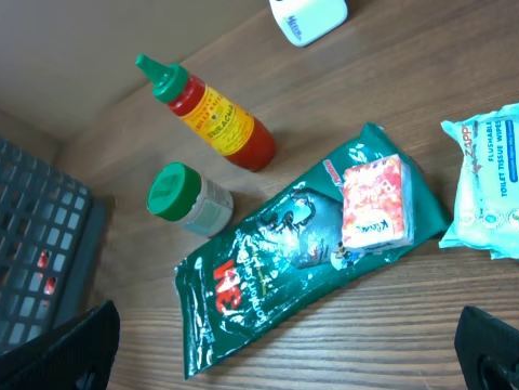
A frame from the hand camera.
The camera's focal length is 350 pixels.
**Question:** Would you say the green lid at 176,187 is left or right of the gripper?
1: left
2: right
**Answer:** 1

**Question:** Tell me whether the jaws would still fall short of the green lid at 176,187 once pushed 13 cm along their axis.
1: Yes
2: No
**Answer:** 1

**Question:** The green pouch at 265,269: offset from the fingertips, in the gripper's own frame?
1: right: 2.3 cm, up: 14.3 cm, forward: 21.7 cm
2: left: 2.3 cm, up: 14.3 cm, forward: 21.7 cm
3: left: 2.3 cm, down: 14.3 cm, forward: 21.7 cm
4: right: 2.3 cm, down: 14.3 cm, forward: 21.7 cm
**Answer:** 3

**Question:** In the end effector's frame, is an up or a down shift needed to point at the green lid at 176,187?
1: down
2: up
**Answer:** 1

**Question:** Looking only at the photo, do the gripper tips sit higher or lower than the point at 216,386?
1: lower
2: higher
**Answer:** 2

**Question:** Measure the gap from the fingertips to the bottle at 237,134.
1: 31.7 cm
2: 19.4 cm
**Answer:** 1

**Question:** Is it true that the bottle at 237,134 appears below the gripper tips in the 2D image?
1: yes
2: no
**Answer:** 2

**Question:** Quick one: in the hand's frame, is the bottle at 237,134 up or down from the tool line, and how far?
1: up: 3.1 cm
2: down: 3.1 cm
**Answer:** 2

